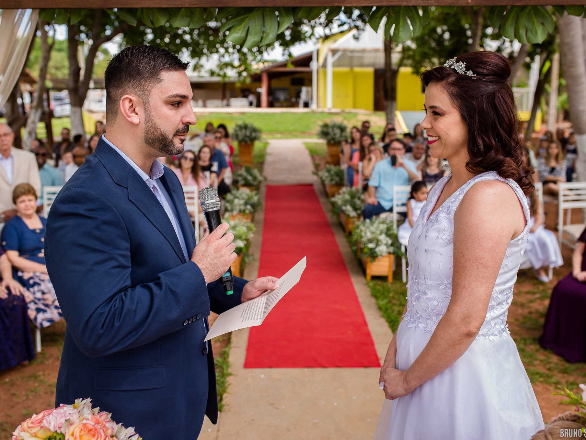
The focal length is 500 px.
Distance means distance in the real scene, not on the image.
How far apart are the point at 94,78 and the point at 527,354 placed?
4304 cm

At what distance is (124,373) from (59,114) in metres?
32.9

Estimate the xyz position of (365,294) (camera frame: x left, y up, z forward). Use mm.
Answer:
(-905, -937, 6242)

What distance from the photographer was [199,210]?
7.73m

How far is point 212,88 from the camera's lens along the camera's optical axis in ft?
119

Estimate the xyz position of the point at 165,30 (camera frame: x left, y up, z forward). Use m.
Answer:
(2.56, 3.79, 9.94)

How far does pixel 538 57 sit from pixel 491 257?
25.9 metres

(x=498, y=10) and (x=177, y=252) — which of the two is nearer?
(x=177, y=252)

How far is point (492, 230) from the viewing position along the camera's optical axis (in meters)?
1.54

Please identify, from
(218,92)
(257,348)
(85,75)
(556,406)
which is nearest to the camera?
(556,406)

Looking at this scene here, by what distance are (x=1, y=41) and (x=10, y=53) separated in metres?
0.12

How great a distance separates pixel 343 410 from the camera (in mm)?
3742

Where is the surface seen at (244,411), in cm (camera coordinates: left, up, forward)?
(37, -145, 375)

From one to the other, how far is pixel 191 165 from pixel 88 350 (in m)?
6.81

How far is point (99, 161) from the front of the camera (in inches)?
63.5

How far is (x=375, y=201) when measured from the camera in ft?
26.1

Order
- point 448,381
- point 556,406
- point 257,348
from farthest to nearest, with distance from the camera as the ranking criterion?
point 257,348 → point 556,406 → point 448,381

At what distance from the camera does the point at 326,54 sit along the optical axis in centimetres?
2785

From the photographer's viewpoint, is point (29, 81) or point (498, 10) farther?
point (29, 81)

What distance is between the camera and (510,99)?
1.67m

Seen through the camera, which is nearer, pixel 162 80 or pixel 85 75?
pixel 162 80

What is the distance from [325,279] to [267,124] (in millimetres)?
19202

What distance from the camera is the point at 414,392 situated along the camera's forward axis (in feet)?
6.21
